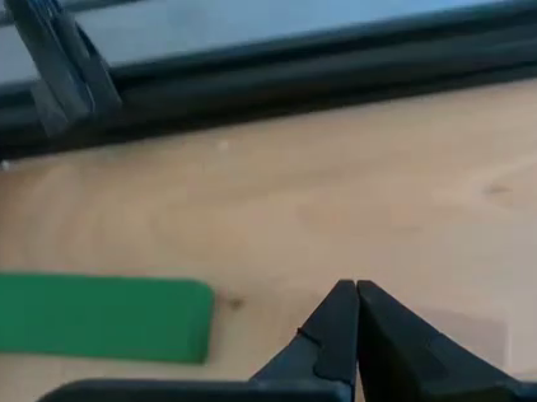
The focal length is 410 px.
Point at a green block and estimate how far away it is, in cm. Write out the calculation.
Pixel: (75, 316)
Endpoints: (76, 355), (80, 276)
Size in pixels = √((80 − 76)² + (355 − 276)²) = 79 px
Physical size ≈ 2.4 cm
Distance = focal length × physical size ÷ size in pixels = 410 × 2.4 ÷ 79 = 12.5 cm
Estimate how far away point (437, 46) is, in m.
0.154
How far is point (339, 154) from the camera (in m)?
0.153
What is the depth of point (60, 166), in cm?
15.6
